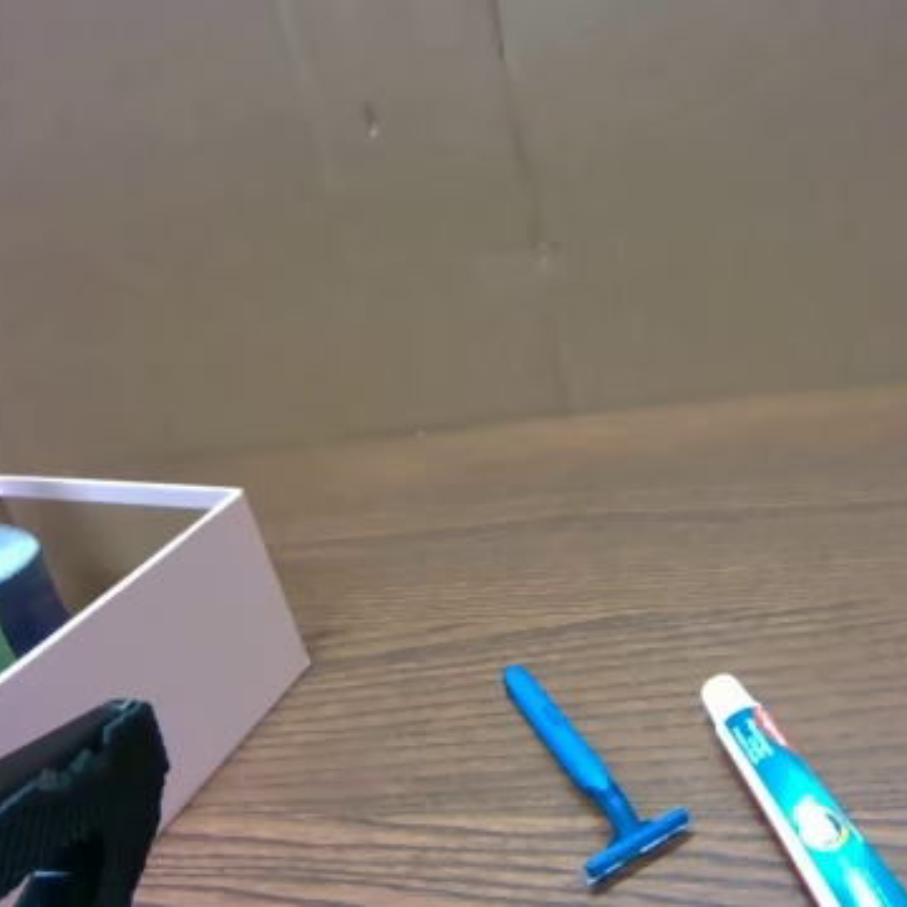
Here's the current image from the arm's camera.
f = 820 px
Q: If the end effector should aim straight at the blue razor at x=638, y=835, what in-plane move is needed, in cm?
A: Right 3.4 cm / down 16.8 cm
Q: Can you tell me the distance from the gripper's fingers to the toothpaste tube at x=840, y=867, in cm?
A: 20.4 cm
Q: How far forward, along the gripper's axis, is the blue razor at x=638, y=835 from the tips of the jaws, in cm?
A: 13.0 cm
